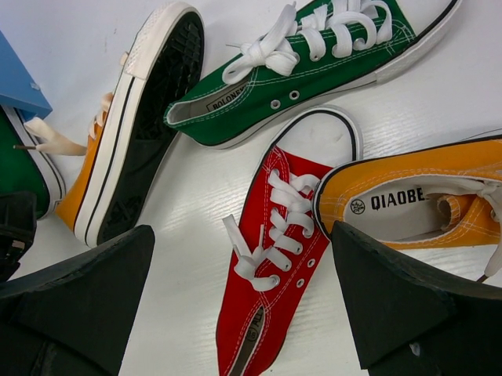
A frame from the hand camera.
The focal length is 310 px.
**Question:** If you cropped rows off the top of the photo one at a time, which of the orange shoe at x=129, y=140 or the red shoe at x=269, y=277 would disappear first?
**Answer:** The orange shoe.

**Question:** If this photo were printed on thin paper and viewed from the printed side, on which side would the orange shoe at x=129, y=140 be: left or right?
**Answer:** Left.

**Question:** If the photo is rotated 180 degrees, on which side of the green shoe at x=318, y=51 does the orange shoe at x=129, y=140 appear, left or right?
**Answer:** Right.

